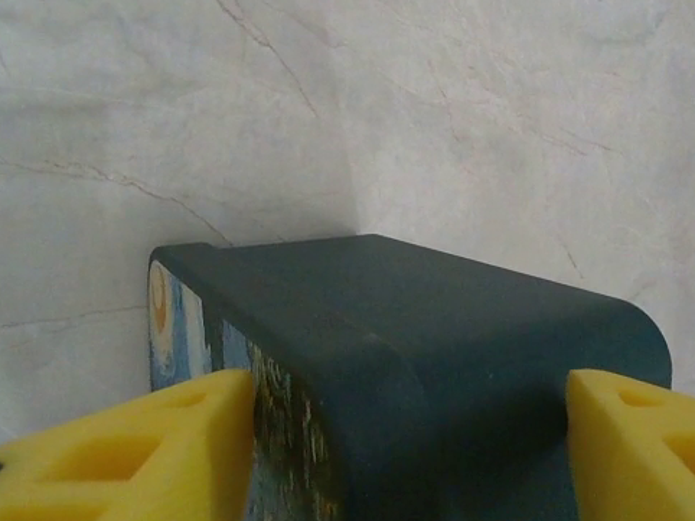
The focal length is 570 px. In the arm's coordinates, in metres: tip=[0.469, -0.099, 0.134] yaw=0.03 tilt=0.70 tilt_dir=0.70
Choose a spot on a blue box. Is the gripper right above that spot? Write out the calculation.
Blue box: pixel (428, 331)
Going straight down, the gripper lands at: (410, 401)
Error right in the picture ≈ 0.008 m
Error up in the picture ≈ 0.010 m
Picture right, in the arm's axes = (cos(yaw), sin(yaw)) = (cos(0.03), sin(0.03)) = (1.000, 0.030)
Picture up, in the arm's axes = (-sin(yaw), cos(yaw)) = (-0.030, 1.000)
Move = error right × picture right + error up × picture up = 0.008 × (1.000, 0.030) + 0.010 × (-0.030, 1.000) = (0.008, 0.010) m
Goal = tip + move = (0.469, -0.099) + (0.008, 0.010) = (0.477, -0.089) m
Distance to move = √(0.008² + 0.010²) = 0.013 m
Lined up (within 0.02 m)? 0.013 < 0.02, so yes
